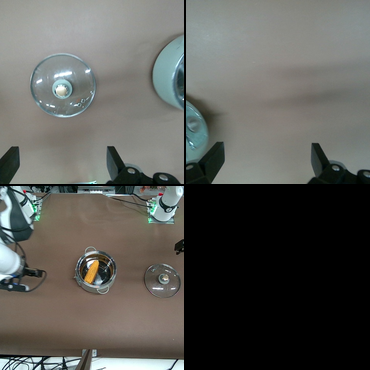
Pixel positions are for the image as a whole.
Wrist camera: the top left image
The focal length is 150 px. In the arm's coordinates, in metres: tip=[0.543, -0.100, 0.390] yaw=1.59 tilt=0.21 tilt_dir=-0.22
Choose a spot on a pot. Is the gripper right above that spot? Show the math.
Pot: pixel (167, 80)
Where the gripper would land: (75, 79)
Gap right in the picture ≈ 0.270 m
Gap up in the picture ≈ 0.015 m
Picture right, in the arm's axes = (cos(yaw), sin(yaw)) = (cos(1.59), sin(1.59)) = (-0.019, 1.000)
Picture up, in the arm's axes = (-sin(yaw), cos(yaw)) = (-1.000, -0.019)
Move = gap right × picture right + gap up × picture up = 0.270 × (-0.019, 1.000) + 0.015 × (-1.000, -0.019) = (-0.020, 0.270) m
Goal = tip + move = (0.543, -0.100) + (-0.020, 0.270) = (0.523, 0.170) m
Length of the move = √((-0.020)² + 0.270²) = 0.271 m
Lined up (within 0.02 m)? 0.271 ≥ 0.02, so no
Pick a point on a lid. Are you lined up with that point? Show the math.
Lid: pixel (45, 85)
Where the gripper would land: (75, 79)
Gap right in the picture ≈ -0.110 m
Gap up in the picture ≈ -0.019 m
Picture right, in the arm's axes = (cos(yaw), sin(yaw)) = (cos(1.59), sin(1.59)) = (-0.019, 1.000)
Picture up, in the arm's axes = (-sin(yaw), cos(yaw)) = (-1.000, -0.019)
Move = gap right × picture right + gap up × picture up = -0.110 × (-0.019, 1.000) + (-0.019) × (-1.000, -0.019) = (0.021, -0.110) m
Goal = tip + move = (0.543, -0.100) + (0.021, -0.110) = (0.564, -0.210) m
Length of the move = √(0.021² + (-0.110)²) = 0.112 m
Lined up (within 0.02 m)? 0.112 ≥ 0.02, so no
